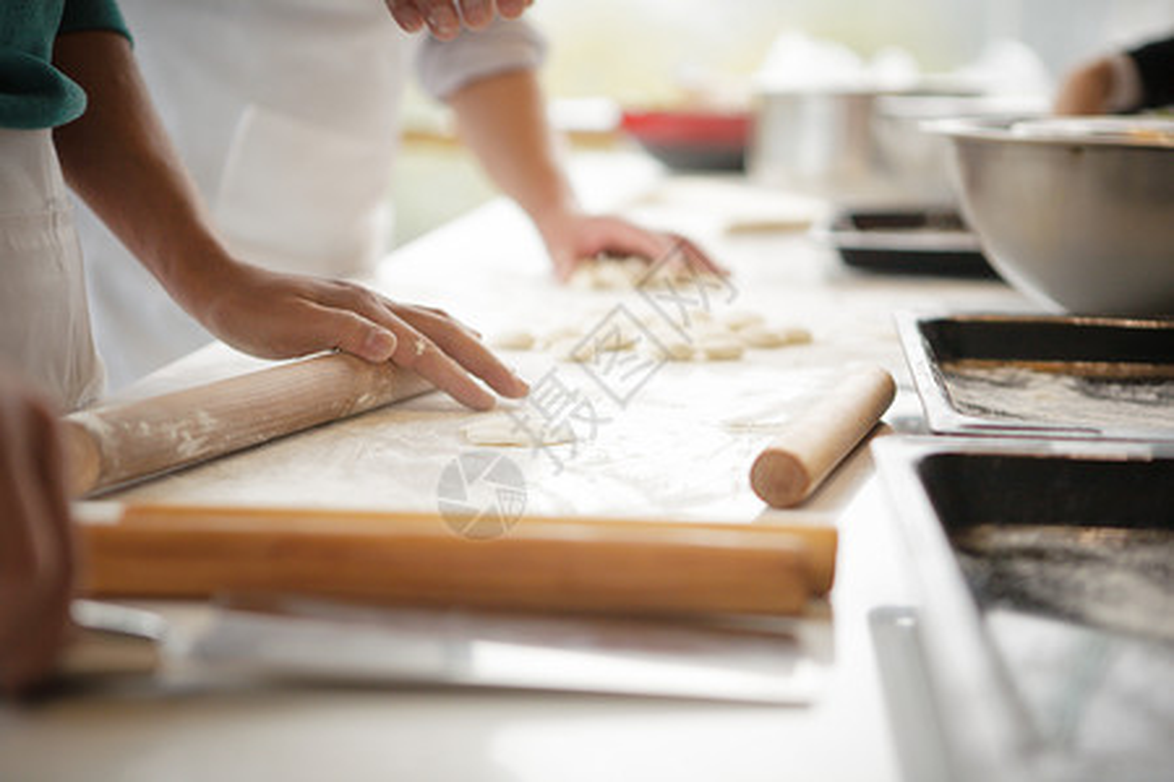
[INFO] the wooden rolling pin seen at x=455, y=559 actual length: 38 centimeters.
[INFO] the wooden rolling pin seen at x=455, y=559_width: 4 centimeters.
